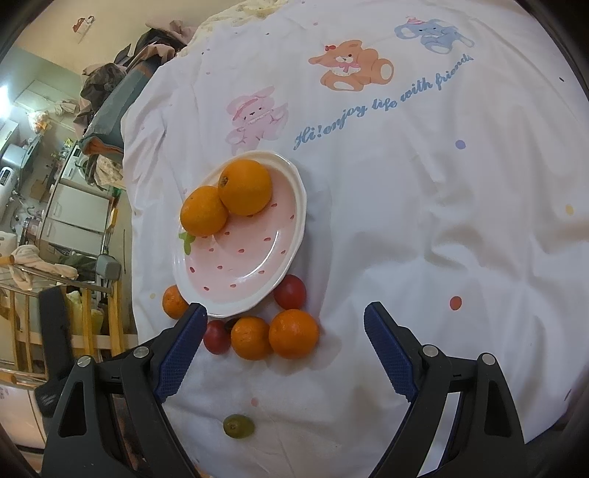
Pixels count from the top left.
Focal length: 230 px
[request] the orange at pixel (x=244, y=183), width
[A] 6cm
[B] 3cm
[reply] [A] 6cm
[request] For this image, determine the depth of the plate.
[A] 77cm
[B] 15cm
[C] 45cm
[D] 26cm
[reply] [D] 26cm
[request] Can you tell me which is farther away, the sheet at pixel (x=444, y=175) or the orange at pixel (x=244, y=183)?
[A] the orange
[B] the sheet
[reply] [A] the orange
